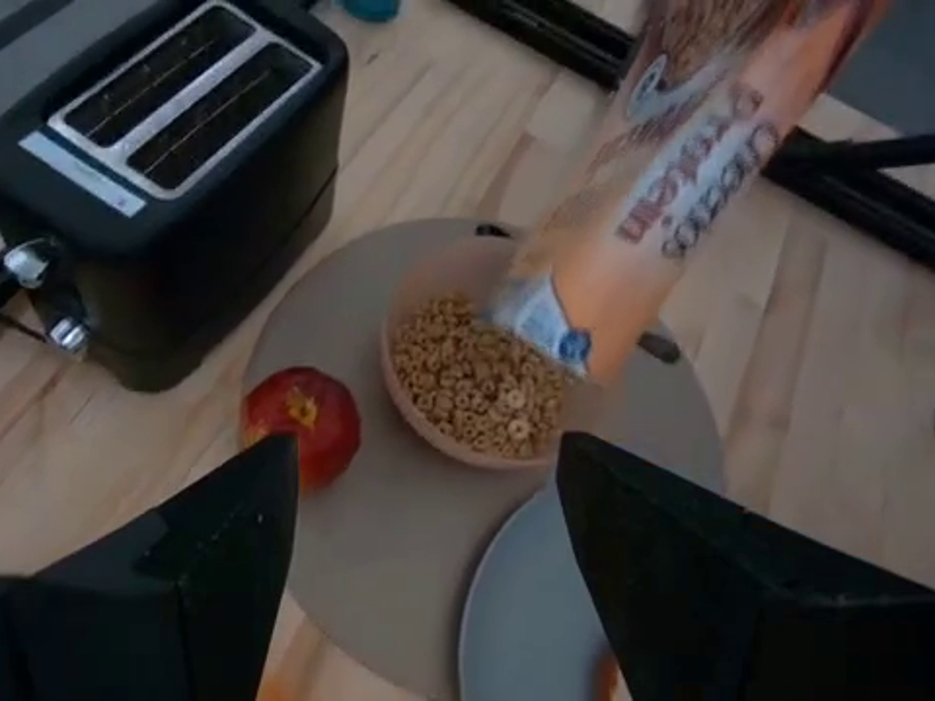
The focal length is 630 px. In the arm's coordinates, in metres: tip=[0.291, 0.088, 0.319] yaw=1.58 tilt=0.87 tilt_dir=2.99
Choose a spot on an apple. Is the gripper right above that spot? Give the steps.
Apple: pixel (302, 405)
Going straight down, the gripper lands at: (302, 641)
Offset right in the picture ≈ -0.014 m
Offset up in the picture ≈ 0.119 m
Picture right, in the arm's axes = (cos(yaw), sin(yaw)) = (cos(1.58), sin(1.58)) = (-0.009, 1.000)
Picture up, in the arm's axes = (-sin(yaw), cos(yaw)) = (-1.000, -0.009)
Move = offset right × picture right + offset up × picture up = -0.014 × (-0.009, 1.000) + 0.119 × (-1.000, -0.009) = (-0.119, -0.015) m
Goal = tip + move = (0.291, 0.088) + (-0.119, -0.015) = (0.172, 0.073) m
Length of the move = √((-0.119)² + (-0.015)²) = 0.120 m
Lined up (within 0.02 m)? 0.120 ≥ 0.02, so no
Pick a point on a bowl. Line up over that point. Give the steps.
Bowl: pixel (462, 269)
Going straight down, the gripper lands at: (302, 641)
Offset right in the picture ≈ 0.100 m
Offset up in the picture ≈ 0.254 m
Picture right, in the arm's axes = (cos(yaw), sin(yaw)) = (cos(1.58), sin(1.58)) = (-0.009, 1.000)
Picture up, in the arm's axes = (-sin(yaw), cos(yaw)) = (-1.000, -0.009)
Move = offset right × picture right + offset up × picture up = 0.100 × (-0.009, 1.000) + 0.254 × (-1.000, -0.009) = (-0.255, 0.098) m
Goal = tip + move = (0.291, 0.088) + (-0.255, 0.098) = (0.036, 0.186) m
Length of the move = √((-0.255)² + 0.098²) = 0.273 m
Lined up before moving (within 0.02 m)? 0.273 ≥ 0.02, so no
